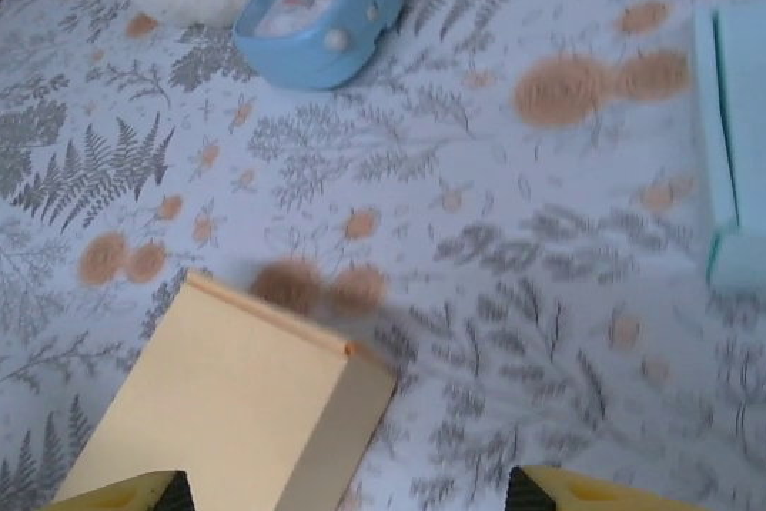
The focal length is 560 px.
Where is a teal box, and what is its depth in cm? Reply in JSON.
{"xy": [743, 67], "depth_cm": 20.0}
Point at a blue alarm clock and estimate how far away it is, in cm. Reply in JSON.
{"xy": [313, 24], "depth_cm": 29.9}
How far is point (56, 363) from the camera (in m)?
0.341
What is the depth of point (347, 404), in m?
0.219
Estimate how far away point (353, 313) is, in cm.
27.1
